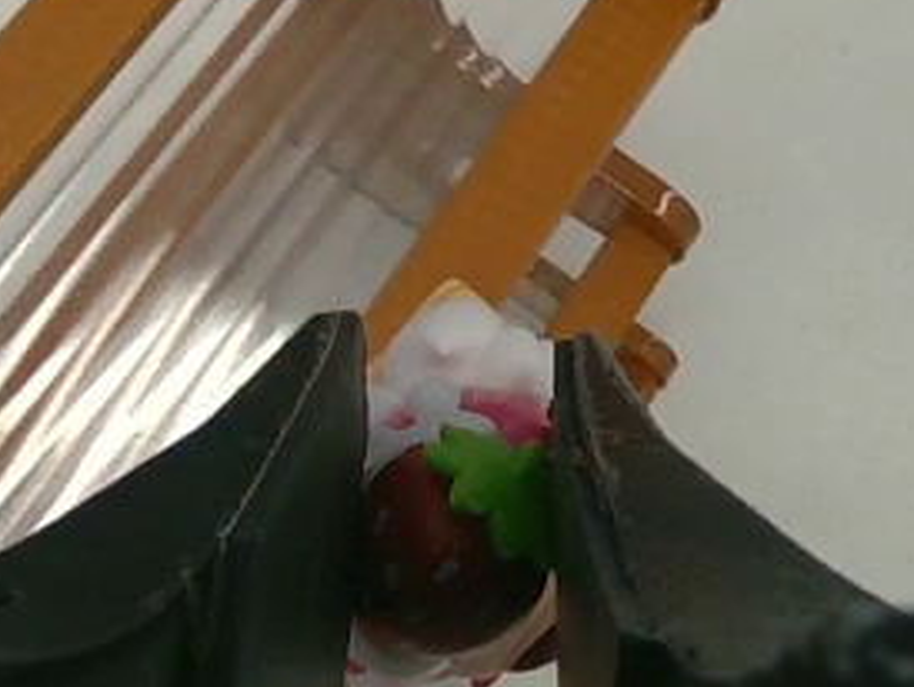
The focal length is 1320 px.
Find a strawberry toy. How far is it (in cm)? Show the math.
Pixel: (458, 508)
Endpoints: (453, 428), (453, 655)
Span in pixels = 655 - 428 = 227 px
Real span ≈ 2.2 cm
Depth = focal length * real span / span in pixels = 1320 * 2.2 / 227 = 12.8 cm
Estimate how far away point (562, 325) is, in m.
0.386
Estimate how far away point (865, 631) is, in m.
0.034
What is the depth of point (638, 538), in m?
0.086
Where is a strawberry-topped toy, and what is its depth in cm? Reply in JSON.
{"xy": [451, 605], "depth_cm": 12.9}
